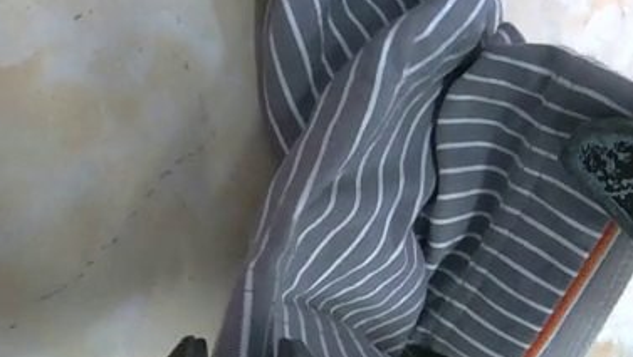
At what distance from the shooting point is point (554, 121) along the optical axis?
0.159 m

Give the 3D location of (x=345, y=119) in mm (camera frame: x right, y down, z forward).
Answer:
(5, -12, 154)

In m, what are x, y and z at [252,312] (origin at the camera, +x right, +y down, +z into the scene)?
(-0.012, 0.025, 0.133)

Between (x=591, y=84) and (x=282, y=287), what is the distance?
73 mm

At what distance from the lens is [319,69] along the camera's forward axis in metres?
0.169

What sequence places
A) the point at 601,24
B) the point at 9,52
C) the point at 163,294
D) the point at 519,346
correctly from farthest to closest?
1. the point at 601,24
2. the point at 519,346
3. the point at 163,294
4. the point at 9,52

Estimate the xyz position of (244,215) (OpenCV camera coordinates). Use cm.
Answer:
(-1.8, 0.9, 17.4)

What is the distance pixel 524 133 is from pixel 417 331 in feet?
0.193

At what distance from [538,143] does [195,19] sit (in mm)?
78

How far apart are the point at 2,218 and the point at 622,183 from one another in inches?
4.62

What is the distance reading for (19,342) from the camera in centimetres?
13.2

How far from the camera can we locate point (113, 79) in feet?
0.469

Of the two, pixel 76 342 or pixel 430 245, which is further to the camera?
pixel 430 245

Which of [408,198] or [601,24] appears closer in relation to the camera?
[408,198]

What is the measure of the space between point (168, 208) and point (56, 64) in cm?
4.0

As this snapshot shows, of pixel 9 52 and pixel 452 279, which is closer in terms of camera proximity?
pixel 9 52

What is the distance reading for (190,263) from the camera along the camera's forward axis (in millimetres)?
163

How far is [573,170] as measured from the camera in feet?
0.502

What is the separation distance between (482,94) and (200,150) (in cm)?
6.4

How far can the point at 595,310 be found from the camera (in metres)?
0.176

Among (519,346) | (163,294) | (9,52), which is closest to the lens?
(9,52)

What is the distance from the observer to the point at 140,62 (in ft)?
0.483

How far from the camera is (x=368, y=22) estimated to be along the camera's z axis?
17.5cm
